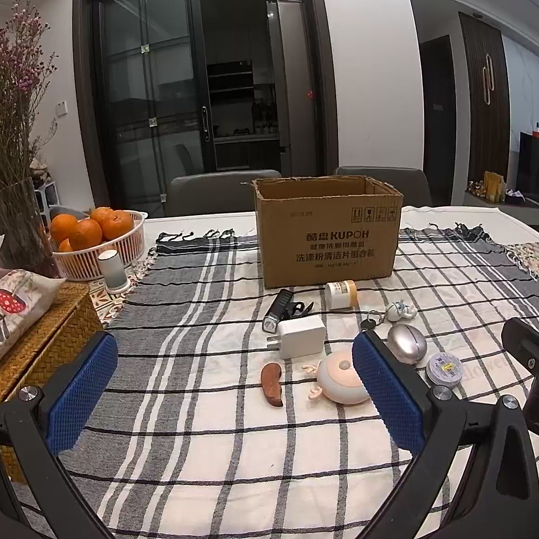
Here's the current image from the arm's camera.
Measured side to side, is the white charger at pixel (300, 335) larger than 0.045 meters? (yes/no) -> Yes
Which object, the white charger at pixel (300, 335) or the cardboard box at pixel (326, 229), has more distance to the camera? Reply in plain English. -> That would be the cardboard box.
